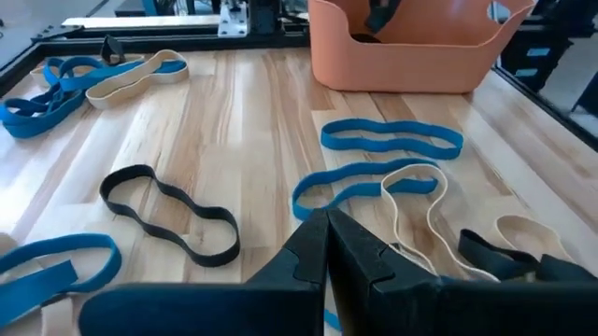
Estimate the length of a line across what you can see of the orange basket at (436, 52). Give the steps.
True size ≈ 24.3 cm
Edge pixels: (311, 46), (504, 46)
Size in pixels = 504 − 311 = 193 px
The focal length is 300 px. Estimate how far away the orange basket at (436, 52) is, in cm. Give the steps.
Depth = focal length × true size ÷ size in pixels = 300 × 24.3 ÷ 193 = 37.8 cm
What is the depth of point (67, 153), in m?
0.325
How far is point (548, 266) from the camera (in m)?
0.223
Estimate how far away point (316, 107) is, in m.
0.399
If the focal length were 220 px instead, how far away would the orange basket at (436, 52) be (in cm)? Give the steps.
Depth = focal length × true size ÷ size in pixels = 220 × 24.3 ÷ 193 = 27.7 cm
